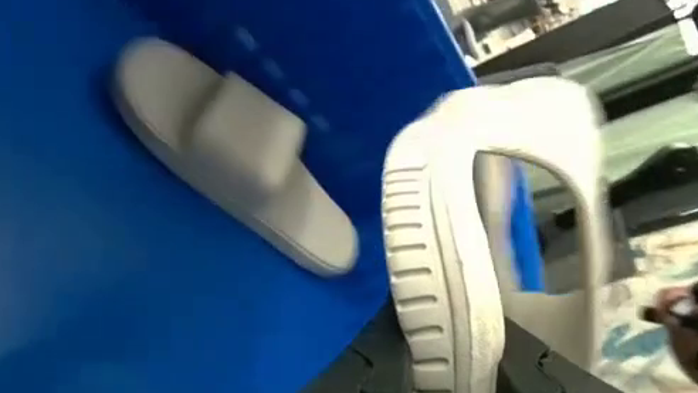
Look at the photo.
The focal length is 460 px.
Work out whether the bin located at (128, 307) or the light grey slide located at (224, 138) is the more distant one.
The light grey slide, by depth.
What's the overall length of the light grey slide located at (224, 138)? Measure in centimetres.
I'd guess 25.4 centimetres.
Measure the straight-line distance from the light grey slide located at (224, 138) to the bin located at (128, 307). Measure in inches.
Around 5.4 inches, point to point.
